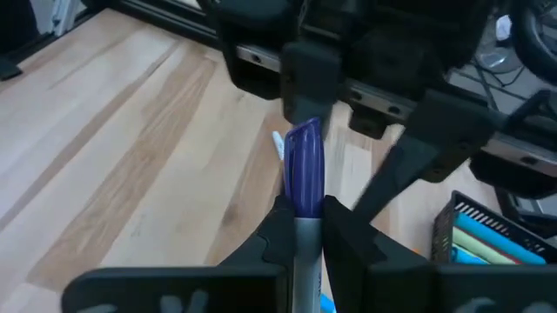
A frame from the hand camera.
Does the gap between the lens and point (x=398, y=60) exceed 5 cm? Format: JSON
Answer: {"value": true}
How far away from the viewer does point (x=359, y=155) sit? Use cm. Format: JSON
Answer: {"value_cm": 42.9}
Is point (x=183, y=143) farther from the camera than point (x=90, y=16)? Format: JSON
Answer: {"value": false}
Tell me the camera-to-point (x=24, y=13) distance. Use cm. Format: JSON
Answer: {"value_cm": 40.8}
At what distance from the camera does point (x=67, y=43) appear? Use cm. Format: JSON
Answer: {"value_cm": 40.5}
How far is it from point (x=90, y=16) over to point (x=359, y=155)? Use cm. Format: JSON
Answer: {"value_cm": 48.1}
